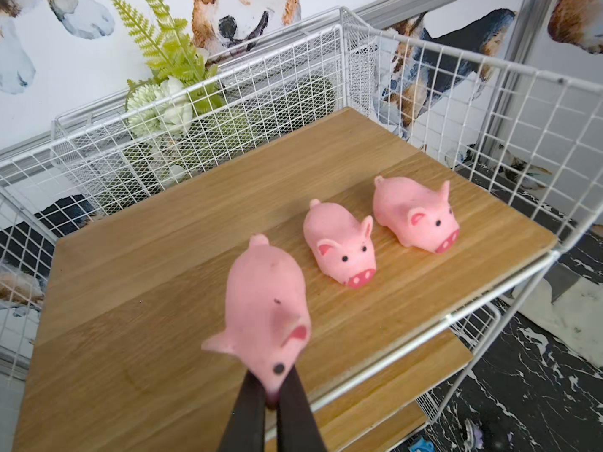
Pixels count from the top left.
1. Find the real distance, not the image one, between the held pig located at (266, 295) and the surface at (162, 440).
about 3.4 inches
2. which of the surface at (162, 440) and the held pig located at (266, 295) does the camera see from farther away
the surface at (162, 440)
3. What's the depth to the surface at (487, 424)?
about 18.2 inches
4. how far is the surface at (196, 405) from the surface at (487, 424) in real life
about 19.5 inches
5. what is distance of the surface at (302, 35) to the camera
about 15.8 inches
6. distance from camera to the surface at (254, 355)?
about 3.6 inches
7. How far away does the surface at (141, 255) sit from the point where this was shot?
about 7.7 inches
